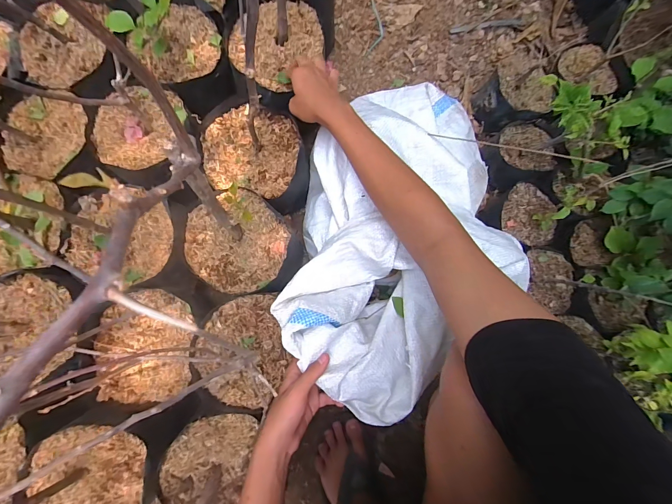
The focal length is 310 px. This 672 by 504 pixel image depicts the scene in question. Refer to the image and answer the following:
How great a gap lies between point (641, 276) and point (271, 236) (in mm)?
548

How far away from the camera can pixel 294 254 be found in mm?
653

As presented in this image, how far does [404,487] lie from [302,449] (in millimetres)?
194

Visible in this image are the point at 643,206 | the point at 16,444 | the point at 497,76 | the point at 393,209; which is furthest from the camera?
the point at 497,76

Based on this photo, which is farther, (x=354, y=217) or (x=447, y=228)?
(x=354, y=217)

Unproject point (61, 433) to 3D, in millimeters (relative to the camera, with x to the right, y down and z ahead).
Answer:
(-332, 219, 378)

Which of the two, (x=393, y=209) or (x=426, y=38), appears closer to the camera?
(x=393, y=209)

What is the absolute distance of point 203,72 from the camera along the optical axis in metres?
0.499

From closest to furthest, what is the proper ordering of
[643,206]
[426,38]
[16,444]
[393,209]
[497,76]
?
[393,209] < [16,444] < [643,206] < [497,76] < [426,38]

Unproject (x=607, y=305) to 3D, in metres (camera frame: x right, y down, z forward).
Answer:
(0.467, 0.091, 0.538)

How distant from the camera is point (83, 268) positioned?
0.442 meters

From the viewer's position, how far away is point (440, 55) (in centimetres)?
76.5

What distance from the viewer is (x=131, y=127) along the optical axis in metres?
0.478

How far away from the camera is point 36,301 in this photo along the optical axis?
415 millimetres

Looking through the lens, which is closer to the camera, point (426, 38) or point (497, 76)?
point (497, 76)

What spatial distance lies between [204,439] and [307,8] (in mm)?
657

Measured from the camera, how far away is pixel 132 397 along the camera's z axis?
0.441m

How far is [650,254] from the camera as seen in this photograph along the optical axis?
1.727 ft

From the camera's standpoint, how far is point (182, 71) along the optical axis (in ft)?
1.661

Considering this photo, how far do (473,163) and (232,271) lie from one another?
43.4 centimetres

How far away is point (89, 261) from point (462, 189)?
545mm

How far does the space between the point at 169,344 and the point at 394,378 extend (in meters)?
0.308

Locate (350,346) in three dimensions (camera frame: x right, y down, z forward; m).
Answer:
(0.018, 0.116, 0.384)
